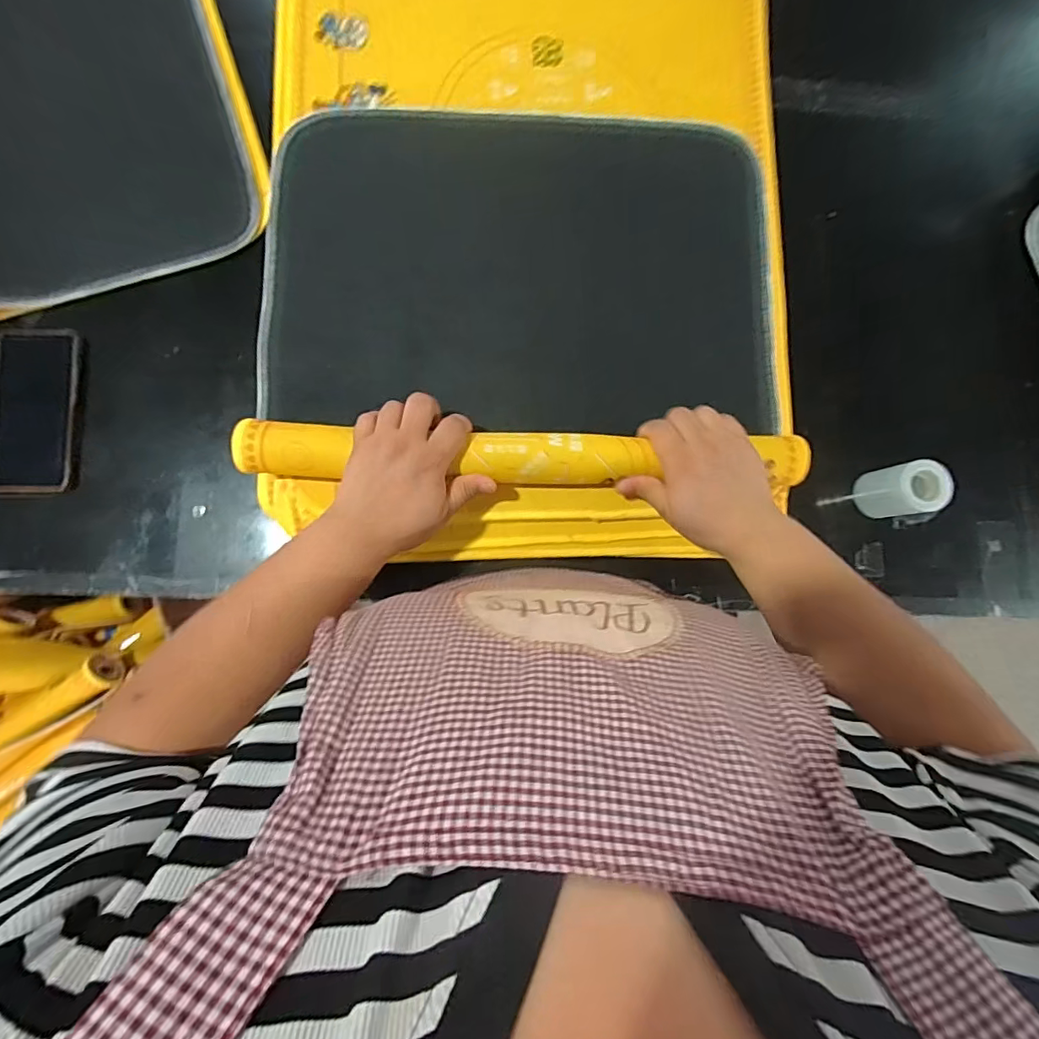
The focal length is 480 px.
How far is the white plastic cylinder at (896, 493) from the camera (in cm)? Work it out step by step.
Edge pixels: (852, 502), (953, 480)
Actual size ~ 10.8 cm
Size in the image = sqrt((953 - 852)**2 + (502 - 480)**2) = 103 px
Depth = focal length * actual size / size in the image = 480 * 10.8 / 103 = 50.3 cm
